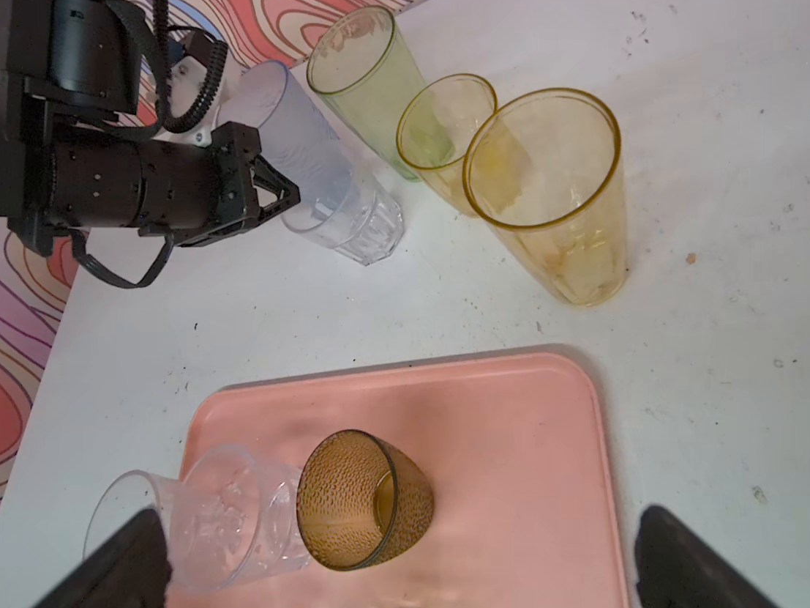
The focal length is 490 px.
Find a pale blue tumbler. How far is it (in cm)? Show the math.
Location: (293, 132)
Opposite edges: (235, 84), (379, 259)
Apparent size = sqrt((379 - 235)^2 + (259 - 84)^2) = 227 px
Real size ≈ 19.7 cm
Depth = focal length * real size / apparent size = 490 * 19.7 / 227 = 42.5 cm
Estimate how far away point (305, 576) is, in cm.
37.6
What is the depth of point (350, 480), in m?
0.353
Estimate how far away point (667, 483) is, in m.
0.291
